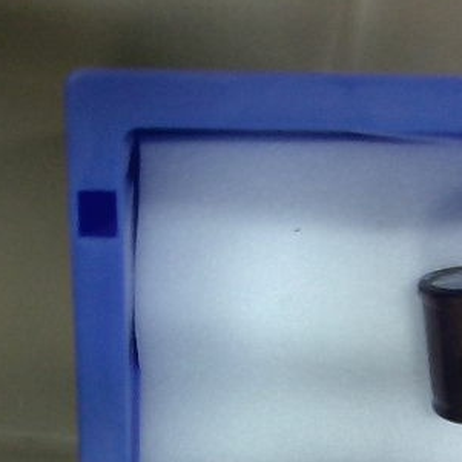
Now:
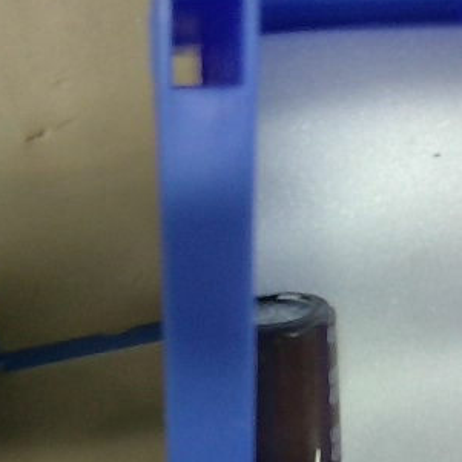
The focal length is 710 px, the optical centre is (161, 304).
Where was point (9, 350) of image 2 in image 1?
out of view
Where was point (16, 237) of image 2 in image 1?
out of view
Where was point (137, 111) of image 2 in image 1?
out of view
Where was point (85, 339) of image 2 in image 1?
out of view
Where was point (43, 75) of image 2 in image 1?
out of view
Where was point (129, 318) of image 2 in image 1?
out of view
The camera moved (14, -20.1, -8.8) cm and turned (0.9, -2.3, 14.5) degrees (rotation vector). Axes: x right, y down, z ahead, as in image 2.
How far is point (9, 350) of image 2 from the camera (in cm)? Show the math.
Same point in image 1: out of view, so can't triangulate
Estimated depth ≈ 34.9 cm
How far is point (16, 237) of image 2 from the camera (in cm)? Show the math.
Same point in image 1: out of view, so can't triangulate
Estimated depth ≈ 33.7 cm
